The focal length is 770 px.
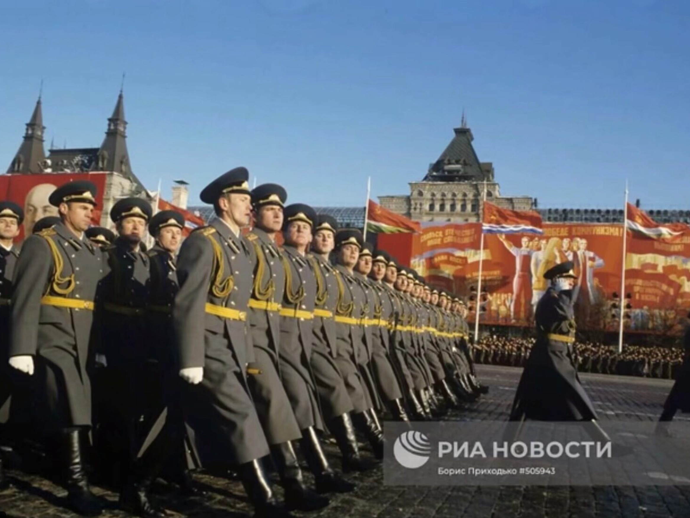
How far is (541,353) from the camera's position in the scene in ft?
26.1

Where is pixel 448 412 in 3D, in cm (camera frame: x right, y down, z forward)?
(158, 235, 1176)

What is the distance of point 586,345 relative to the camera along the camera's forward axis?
3969 cm

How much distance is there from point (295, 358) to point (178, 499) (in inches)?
49.3

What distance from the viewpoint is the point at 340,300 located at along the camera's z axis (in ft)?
22.9

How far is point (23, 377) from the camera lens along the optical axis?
514 cm

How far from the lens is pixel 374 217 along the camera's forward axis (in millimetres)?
31193

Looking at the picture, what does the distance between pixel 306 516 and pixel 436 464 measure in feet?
7.75

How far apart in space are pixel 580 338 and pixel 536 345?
4039 cm

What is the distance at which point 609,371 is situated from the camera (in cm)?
3747

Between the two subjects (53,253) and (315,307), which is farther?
(315,307)

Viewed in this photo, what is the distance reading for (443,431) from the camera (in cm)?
921

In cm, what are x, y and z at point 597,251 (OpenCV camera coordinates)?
(1771, -50, 5386)

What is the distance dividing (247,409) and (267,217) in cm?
176

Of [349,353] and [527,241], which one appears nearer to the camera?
[349,353]

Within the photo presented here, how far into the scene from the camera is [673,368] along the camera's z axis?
35413 millimetres

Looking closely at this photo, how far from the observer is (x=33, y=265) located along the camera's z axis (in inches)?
195

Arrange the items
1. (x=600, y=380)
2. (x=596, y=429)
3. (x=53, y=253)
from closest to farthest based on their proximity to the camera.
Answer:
1. (x=53, y=253)
2. (x=596, y=429)
3. (x=600, y=380)

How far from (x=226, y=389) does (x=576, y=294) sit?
5.01 meters

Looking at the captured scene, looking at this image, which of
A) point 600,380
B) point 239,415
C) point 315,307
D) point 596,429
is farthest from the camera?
point 600,380

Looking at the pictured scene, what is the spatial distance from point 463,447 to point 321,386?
251cm

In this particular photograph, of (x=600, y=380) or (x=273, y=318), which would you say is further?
(x=600, y=380)

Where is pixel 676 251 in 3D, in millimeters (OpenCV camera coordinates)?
(22173, -472, 51157)
